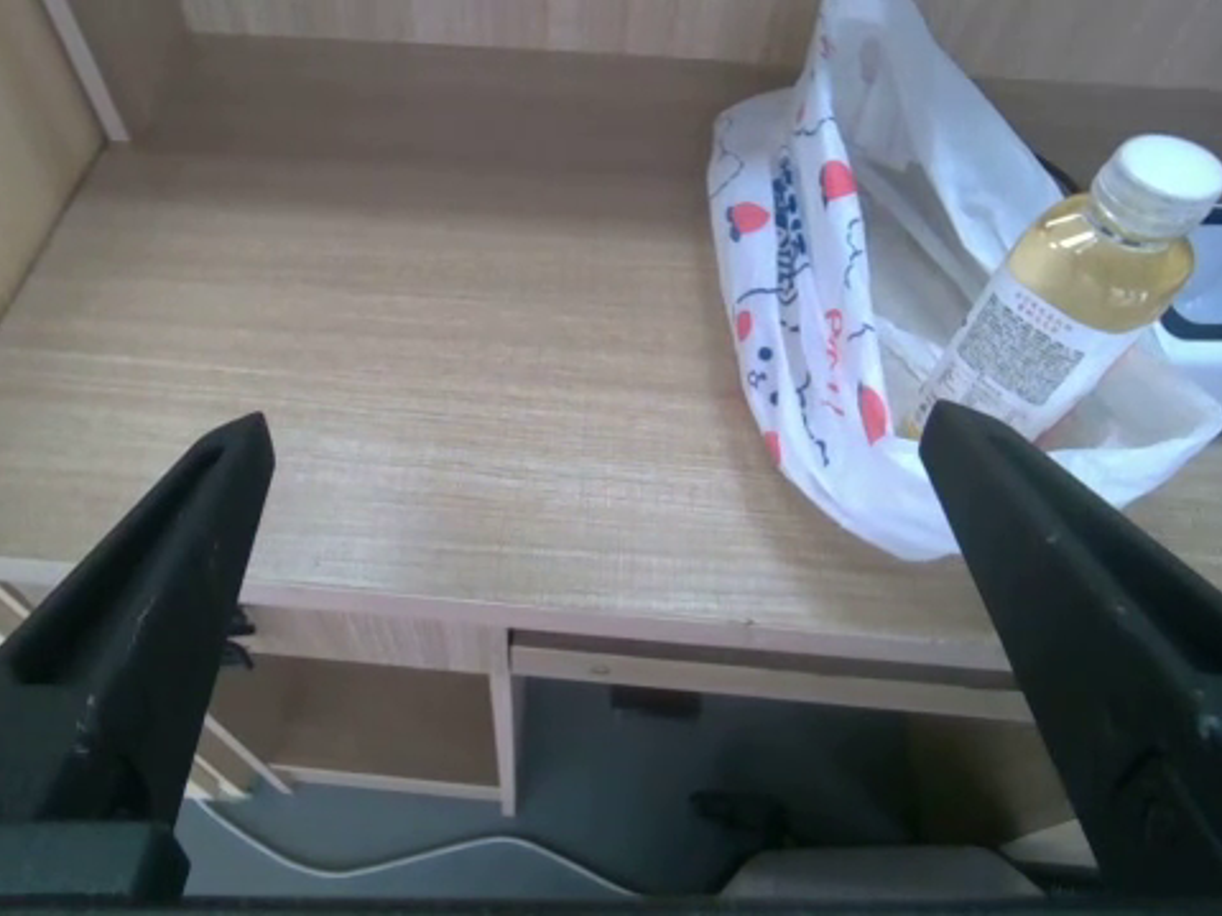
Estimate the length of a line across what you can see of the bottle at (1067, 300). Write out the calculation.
True span ≈ 6.3 cm
Edges: (1013, 248), (1121, 352)
Span in pixels = √((1121 − 1013)² + (352 − 248)²) = 150 px
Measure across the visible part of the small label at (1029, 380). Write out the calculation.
True span ≈ 5.8 cm
Edges: (958, 335), (1070, 407)
Span in pixels = √((1070 − 958)² + (407 − 335)²) = 133 px
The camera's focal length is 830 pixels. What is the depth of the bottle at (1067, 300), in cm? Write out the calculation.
Depth = focal length × true span ÷ span in pixels = 830 × 6.3 ÷ 150 = 34.9 cm
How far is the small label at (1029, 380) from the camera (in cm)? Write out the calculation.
Depth = focal length × true span ÷ span in pixels = 830 × 5.8 ÷ 133 = 36.2 cm
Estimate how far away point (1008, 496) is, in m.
0.105
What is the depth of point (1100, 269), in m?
0.335
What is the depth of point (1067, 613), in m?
0.094
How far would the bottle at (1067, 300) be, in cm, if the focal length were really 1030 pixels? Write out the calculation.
Depth = focal length × true span ÷ span in pixels = 1030 × 6.3 ÷ 150 = 43.3 cm
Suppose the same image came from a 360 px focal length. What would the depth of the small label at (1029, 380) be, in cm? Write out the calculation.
Depth = focal length × true span ÷ span in pixels = 360 × 5.8 ÷ 133 = 15.7 cm
